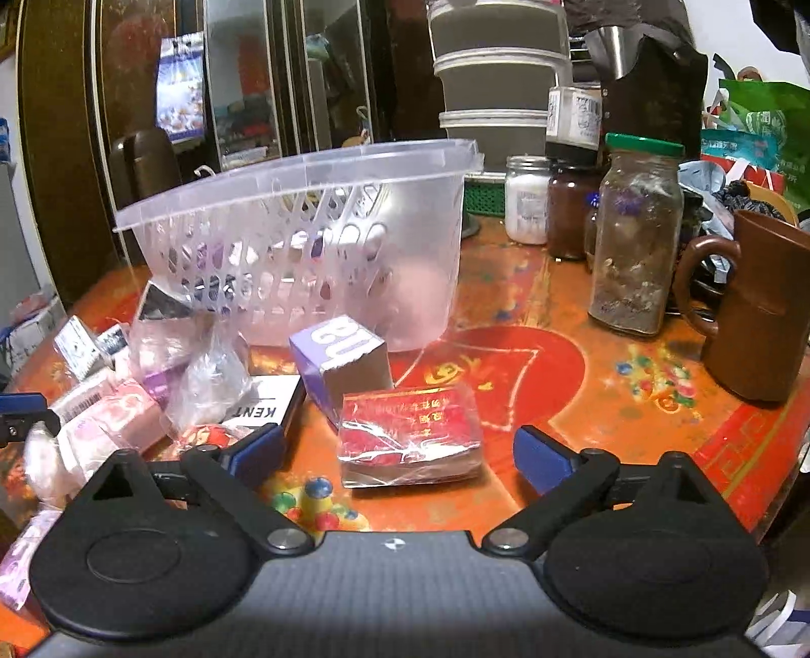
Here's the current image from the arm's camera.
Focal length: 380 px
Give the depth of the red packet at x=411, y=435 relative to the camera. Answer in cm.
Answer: About 15.7 centimeters.
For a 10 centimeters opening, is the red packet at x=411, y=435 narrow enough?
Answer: Yep.
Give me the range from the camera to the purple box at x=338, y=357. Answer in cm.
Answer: About 18.7 centimeters.
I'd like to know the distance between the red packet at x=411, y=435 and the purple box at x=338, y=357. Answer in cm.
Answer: About 5.7 centimeters.
